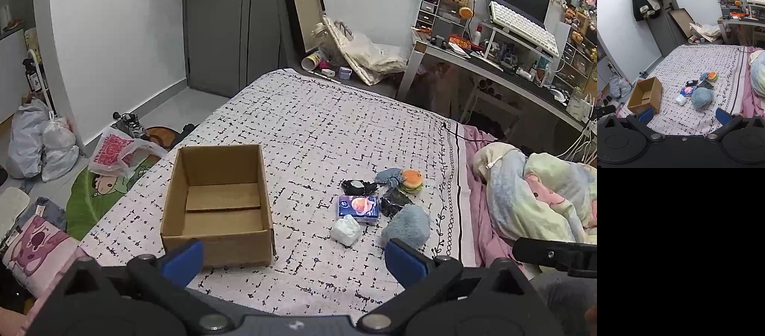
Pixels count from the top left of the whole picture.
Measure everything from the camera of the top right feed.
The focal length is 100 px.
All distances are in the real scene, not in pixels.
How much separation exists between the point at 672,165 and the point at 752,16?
1.099 metres

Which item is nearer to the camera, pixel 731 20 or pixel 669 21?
pixel 731 20

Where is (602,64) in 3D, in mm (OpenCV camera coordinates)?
(-2059, -527, 1873)

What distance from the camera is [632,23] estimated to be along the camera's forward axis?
51.07 inches

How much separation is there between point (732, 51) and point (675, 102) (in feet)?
1.772

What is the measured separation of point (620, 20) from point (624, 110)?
1461mm

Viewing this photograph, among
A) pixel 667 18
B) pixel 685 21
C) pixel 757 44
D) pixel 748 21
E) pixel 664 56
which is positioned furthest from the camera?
pixel 664 56

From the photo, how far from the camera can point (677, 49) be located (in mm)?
958

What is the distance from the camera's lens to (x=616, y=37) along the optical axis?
1.148 meters

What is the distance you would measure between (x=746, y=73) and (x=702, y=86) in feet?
0.868

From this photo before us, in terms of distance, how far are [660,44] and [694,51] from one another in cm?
126.5

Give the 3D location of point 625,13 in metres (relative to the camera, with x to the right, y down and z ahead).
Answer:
(-0.951, -1.187, 1.102)

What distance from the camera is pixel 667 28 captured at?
4.796 feet

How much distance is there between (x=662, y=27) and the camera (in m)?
1.486

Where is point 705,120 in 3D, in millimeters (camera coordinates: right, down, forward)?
(95, 144, 354)

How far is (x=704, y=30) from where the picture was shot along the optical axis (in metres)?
0.932

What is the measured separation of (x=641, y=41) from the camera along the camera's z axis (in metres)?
1.563

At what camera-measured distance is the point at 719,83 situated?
46.3 cm

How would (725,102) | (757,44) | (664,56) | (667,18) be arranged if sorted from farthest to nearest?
(664,56) → (667,18) → (757,44) → (725,102)

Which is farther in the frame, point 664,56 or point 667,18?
point 664,56

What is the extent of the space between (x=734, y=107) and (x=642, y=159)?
41.0 cm

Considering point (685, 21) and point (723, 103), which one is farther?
point (685, 21)

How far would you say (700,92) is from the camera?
0.374m
